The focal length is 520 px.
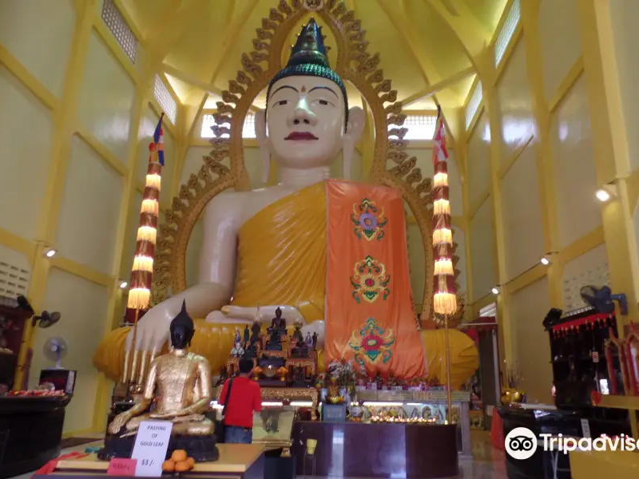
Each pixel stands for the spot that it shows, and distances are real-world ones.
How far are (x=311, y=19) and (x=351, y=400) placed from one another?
217 inches

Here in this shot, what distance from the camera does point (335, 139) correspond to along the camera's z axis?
684 centimetres

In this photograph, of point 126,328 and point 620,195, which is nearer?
point 620,195

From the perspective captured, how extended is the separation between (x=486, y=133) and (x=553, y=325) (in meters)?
4.34

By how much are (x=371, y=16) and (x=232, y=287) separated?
5.92 meters

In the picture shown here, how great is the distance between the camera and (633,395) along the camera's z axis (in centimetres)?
325

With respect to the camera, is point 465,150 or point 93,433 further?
point 465,150

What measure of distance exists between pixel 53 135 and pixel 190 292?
2.33 meters

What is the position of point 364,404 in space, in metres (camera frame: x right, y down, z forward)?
(0.42, 1.52, 4.79)

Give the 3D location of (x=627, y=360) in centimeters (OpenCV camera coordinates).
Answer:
(204, 80, 342)

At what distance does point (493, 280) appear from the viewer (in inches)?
314

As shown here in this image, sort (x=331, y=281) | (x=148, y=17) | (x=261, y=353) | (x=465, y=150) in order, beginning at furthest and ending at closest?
(x=465, y=150) > (x=148, y=17) > (x=331, y=281) > (x=261, y=353)

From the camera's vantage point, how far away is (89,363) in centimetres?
650

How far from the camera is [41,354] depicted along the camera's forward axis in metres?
5.62

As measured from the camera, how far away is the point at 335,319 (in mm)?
5600

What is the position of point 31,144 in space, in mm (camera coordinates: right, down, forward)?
(-3017, -992, 5486)

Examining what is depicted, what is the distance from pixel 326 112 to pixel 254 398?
14.3 ft

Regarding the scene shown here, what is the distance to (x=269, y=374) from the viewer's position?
475 centimetres

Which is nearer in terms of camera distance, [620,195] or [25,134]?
[620,195]

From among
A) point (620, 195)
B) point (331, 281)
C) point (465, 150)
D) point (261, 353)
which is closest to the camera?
point (620, 195)

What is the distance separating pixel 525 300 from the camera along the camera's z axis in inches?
257

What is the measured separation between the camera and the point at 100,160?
683 cm

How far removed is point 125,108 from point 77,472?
21.7 ft
